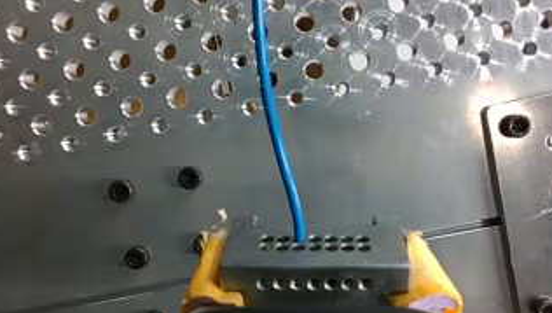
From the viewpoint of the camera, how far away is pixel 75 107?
9.22 inches

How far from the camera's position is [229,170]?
0.760 ft

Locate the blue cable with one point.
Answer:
[271,97]

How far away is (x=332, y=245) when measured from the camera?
11.9 centimetres

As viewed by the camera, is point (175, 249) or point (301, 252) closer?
point (301, 252)

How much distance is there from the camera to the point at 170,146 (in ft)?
0.76

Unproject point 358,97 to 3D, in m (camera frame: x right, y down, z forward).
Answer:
(0.036, -0.026, 0.226)

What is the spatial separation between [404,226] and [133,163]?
12.2cm

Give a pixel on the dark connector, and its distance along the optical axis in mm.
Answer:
[313, 259], 114 mm

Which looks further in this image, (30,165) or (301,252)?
(30,165)

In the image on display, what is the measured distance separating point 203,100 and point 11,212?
0.10 meters

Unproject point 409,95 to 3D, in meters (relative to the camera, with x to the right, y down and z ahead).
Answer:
(0.057, -0.026, 0.224)

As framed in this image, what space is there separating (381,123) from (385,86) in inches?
0.62

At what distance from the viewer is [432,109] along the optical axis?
0.22 meters

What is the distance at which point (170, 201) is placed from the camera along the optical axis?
0.23m

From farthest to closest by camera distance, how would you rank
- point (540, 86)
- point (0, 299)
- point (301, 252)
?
point (0, 299)
point (540, 86)
point (301, 252)

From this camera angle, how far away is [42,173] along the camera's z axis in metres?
0.24

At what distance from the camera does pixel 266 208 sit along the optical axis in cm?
23.2

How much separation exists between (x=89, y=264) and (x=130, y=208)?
32 mm
